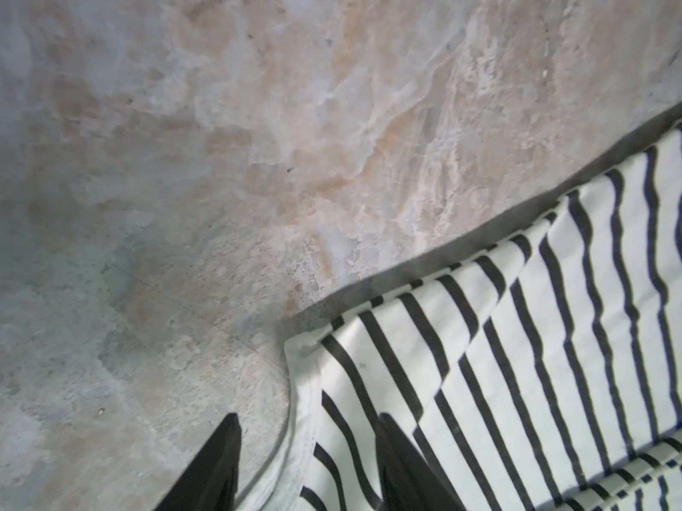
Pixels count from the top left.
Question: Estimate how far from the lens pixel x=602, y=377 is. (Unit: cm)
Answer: 18 centimeters.

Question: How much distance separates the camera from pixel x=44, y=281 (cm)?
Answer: 9 centimeters.

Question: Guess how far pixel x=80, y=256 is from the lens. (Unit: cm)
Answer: 10 centimeters.

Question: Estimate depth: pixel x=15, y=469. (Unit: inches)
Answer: 4 inches.

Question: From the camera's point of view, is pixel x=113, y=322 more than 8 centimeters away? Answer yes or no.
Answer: Yes.

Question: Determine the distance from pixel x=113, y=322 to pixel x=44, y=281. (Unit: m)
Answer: 0.03 meters.

